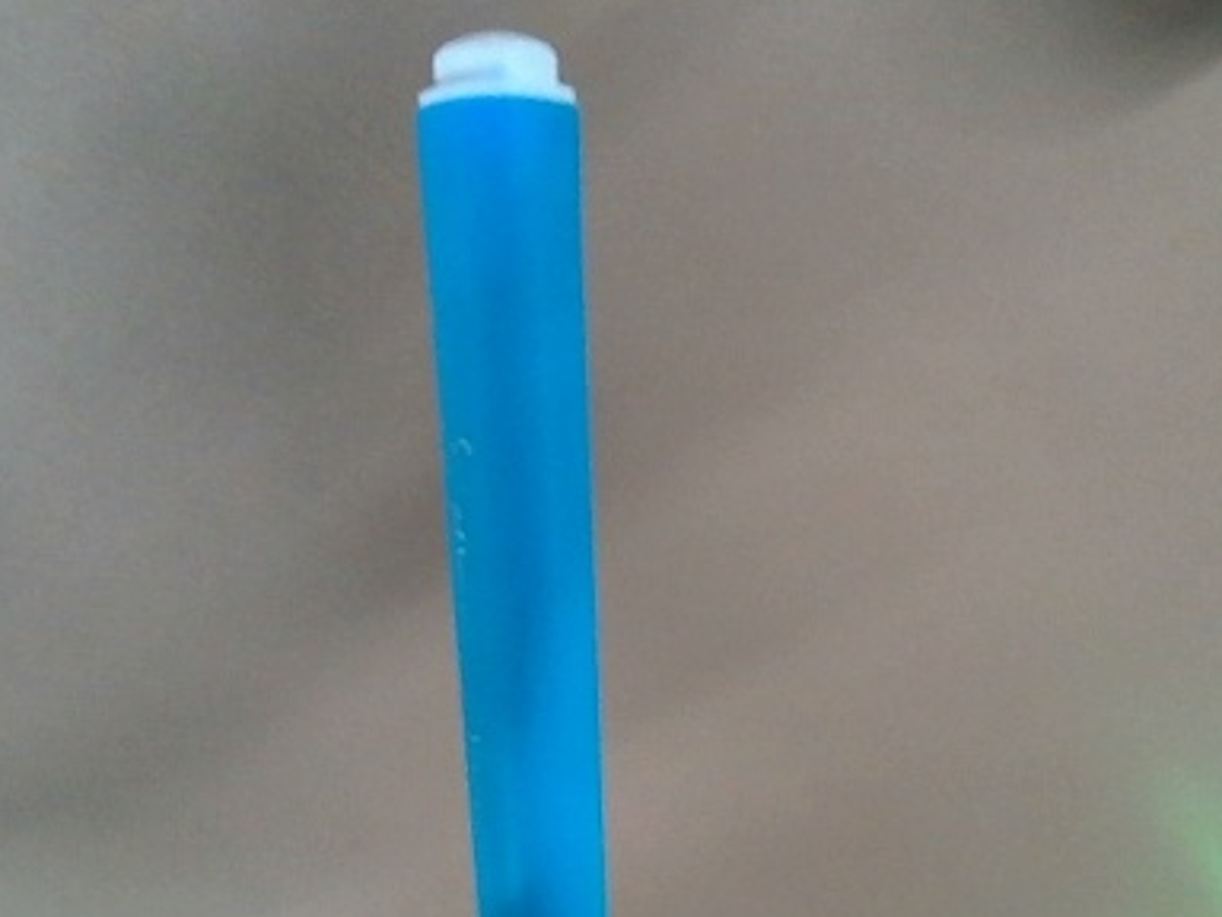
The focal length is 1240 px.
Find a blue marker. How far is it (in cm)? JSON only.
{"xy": [501, 122], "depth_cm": 10.6}
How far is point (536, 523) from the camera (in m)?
0.120
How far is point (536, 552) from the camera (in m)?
0.121
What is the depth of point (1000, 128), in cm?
28.5
